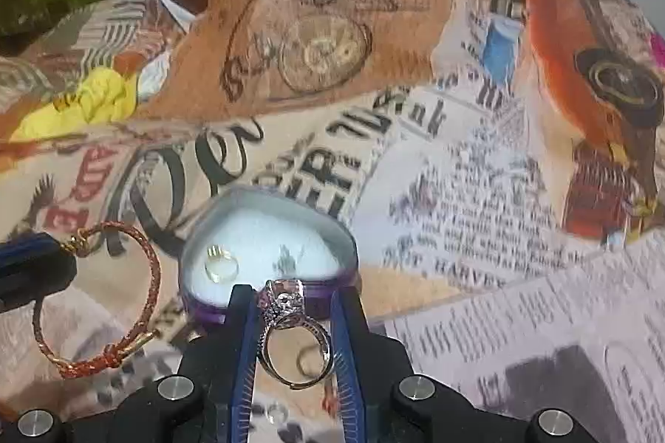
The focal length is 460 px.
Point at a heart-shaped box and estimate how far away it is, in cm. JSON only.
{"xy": [346, 263], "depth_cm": 24.4}
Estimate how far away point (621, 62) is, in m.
0.499
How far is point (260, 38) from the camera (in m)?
0.600
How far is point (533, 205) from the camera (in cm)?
28.9
